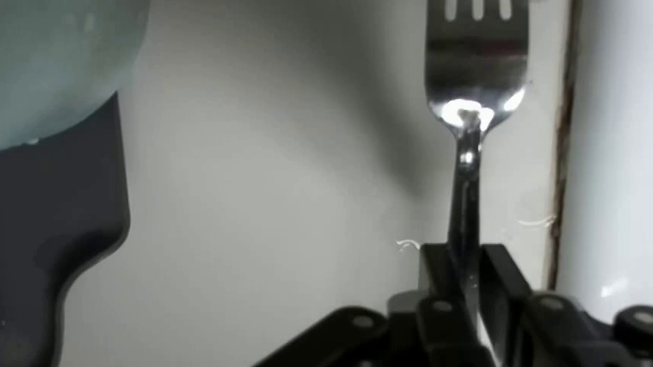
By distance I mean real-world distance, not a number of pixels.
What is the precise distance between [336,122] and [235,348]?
0.096 m

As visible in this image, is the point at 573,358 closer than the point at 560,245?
Yes

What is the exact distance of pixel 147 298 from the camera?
21.1 centimetres

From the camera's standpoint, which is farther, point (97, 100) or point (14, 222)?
point (14, 222)

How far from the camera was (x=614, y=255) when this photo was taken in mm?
182

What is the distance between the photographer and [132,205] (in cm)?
20.2

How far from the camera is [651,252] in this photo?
0.594 ft

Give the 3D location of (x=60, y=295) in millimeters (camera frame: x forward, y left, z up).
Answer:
(182, 84, -36)

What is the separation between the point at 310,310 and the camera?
20.8 cm

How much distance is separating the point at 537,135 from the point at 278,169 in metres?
0.088

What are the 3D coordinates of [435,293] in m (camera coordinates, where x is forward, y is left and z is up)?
(0.136, -0.027, -0.027)

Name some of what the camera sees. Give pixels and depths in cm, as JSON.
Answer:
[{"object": "silver fork", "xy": [477, 63], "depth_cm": 14.9}, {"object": "kitchen counter", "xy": [268, 244], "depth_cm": 20.2}]

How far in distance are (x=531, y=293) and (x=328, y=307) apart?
3.66 inches

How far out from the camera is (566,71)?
17.8cm

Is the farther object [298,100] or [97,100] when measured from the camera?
[298,100]

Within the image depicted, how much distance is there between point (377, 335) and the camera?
11.4cm

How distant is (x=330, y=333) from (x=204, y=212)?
0.099 meters

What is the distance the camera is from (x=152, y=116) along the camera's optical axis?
0.193 m
